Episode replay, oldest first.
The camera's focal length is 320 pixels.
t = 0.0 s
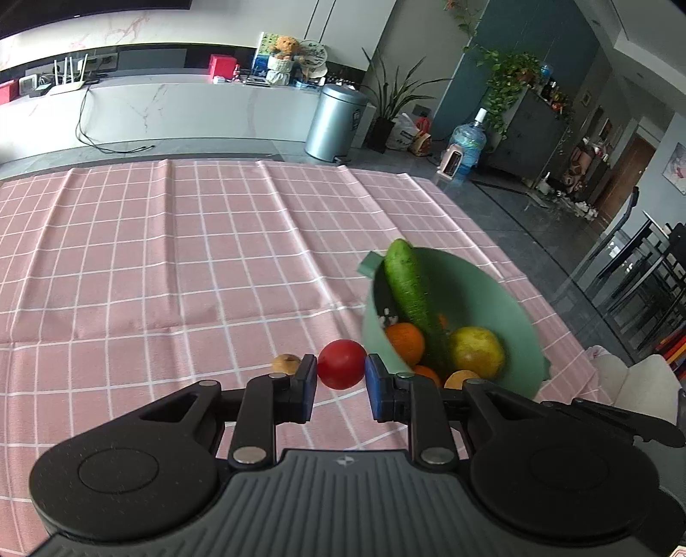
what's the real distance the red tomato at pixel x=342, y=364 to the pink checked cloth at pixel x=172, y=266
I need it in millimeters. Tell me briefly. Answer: Around 242mm, point to point.
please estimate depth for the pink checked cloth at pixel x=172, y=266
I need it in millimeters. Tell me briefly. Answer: 305mm, roughly.
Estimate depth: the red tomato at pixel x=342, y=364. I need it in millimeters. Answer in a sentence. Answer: It's roughly 156mm from the lens.
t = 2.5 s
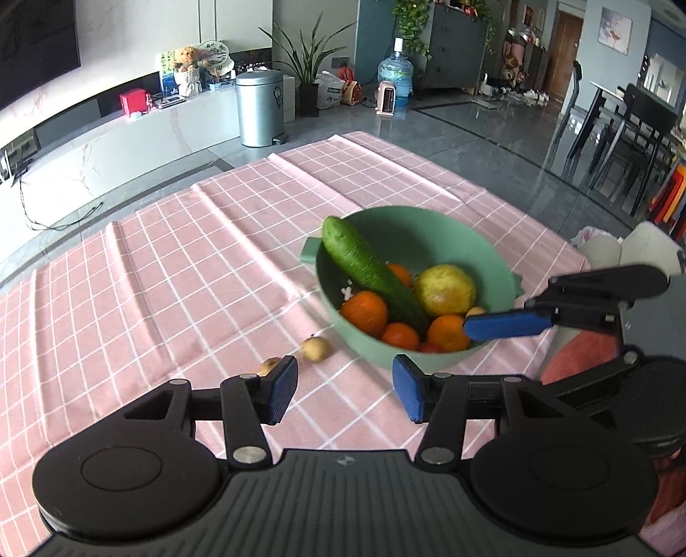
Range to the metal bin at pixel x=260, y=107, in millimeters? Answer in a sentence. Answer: It's roughly 1370mm from the lens.
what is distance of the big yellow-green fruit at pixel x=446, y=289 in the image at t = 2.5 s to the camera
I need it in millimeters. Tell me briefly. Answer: 306mm, roughly.
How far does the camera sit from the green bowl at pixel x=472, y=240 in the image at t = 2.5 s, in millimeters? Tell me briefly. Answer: Around 336mm.
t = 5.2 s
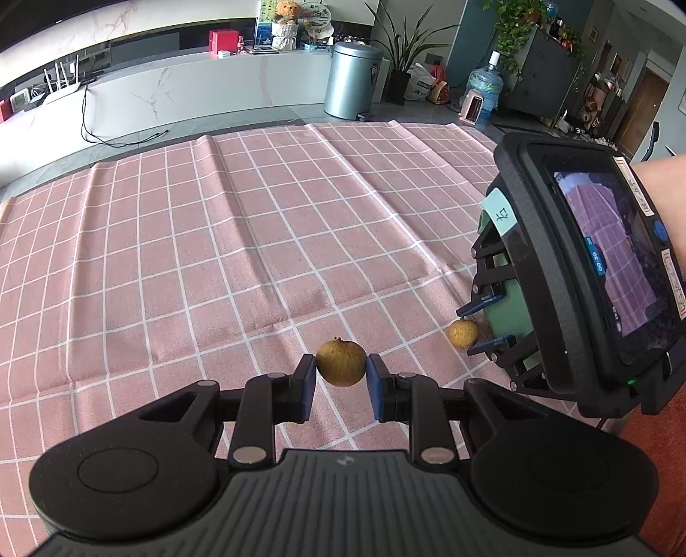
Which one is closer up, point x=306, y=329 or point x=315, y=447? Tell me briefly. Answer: Should be point x=315, y=447.
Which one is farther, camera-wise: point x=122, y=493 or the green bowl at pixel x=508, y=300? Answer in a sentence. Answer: The farther one is the green bowl at pixel x=508, y=300.
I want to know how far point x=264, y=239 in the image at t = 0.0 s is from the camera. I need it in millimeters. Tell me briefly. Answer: Approximately 387mm.
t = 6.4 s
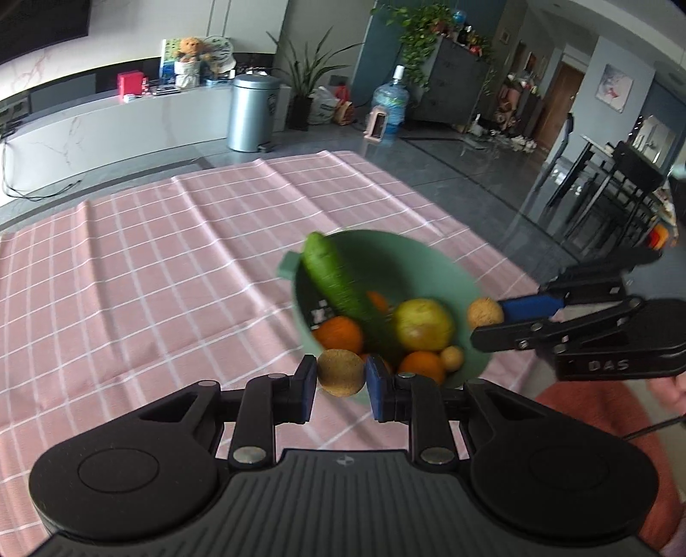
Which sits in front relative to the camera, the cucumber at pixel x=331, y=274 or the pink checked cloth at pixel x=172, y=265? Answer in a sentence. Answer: That's the cucumber.
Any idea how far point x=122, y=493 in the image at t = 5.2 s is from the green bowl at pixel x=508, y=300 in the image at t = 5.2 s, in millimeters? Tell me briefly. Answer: Somewhere around 240mm.
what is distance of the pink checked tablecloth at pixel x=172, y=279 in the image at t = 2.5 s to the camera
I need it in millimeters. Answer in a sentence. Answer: That's 364mm.
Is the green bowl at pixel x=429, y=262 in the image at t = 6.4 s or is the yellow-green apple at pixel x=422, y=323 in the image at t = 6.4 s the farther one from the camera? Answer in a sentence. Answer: The green bowl sits farther back.
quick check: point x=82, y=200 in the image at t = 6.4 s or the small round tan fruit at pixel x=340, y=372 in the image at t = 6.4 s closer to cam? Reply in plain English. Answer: the small round tan fruit at pixel x=340, y=372 in the image at t = 6.4 s
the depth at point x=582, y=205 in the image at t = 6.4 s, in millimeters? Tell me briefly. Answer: Maybe 2422mm.
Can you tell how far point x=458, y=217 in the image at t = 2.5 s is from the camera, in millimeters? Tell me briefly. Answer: Maybe 485mm.
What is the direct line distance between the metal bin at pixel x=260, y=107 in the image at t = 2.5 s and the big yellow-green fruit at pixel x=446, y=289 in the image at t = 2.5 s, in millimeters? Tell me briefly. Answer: Roughly 1481mm.
